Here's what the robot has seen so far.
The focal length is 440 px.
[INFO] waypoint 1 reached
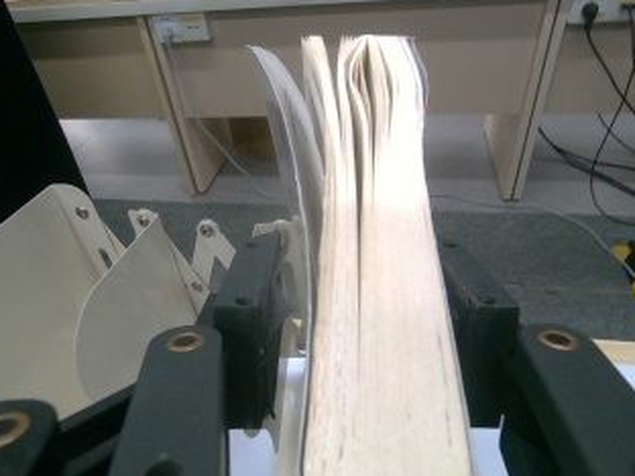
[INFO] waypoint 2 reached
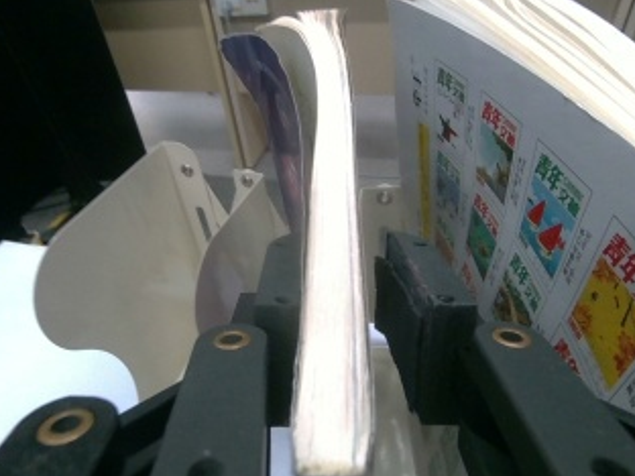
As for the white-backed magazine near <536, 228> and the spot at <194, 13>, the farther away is the spot at <194, 13>.
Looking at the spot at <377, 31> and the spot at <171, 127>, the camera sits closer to the spot at <377, 31>.
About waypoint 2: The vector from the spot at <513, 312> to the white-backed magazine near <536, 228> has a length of 0.03 m.
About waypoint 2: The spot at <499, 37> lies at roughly 0.14 m from the camera.
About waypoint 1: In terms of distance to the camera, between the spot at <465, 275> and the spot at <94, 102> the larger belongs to the spot at <94, 102>.
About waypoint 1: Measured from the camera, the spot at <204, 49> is 1.40 m away.
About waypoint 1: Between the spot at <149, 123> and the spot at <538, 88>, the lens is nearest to the spot at <538, 88>.
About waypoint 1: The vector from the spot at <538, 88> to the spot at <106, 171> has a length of 1.74 m.
